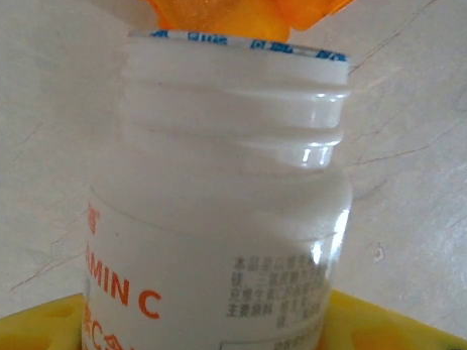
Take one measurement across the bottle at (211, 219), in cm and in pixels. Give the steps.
Real span ≈ 4.2 cm
Opposite edges: (88, 213), (345, 226)
Span in the image = √((345 - 88)² + (226 - 213)²) = 257 px
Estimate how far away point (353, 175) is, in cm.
16.0
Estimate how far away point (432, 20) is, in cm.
13.6
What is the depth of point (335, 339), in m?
0.071
